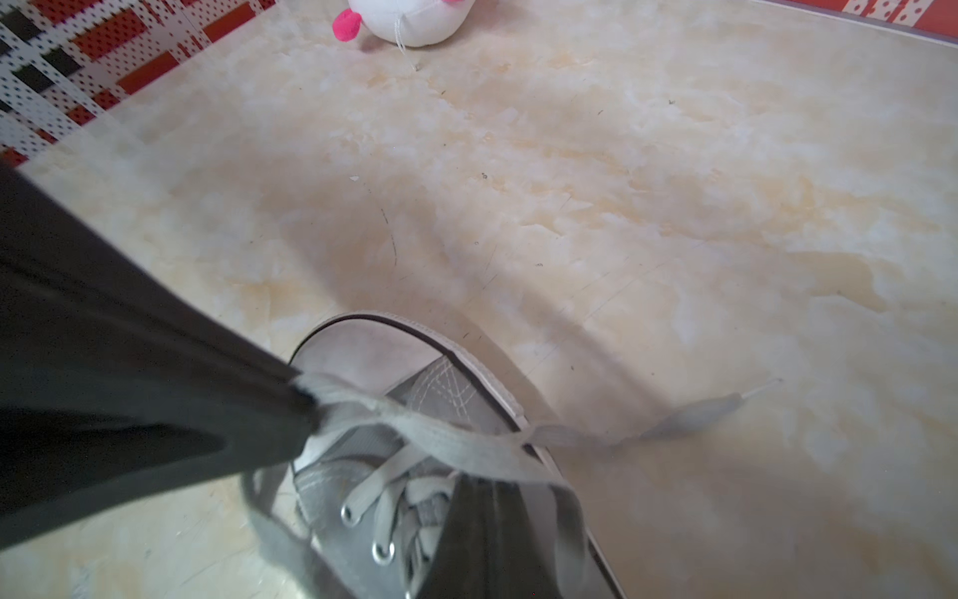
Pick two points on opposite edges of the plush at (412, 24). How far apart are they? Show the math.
Real size ~ 11.4 cm
Edges: (333, 24), (460, 24)
Size in pixels = 460 - 333 = 127 px
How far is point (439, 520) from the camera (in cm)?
10.3
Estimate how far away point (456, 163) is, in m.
0.240
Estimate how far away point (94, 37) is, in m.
0.366
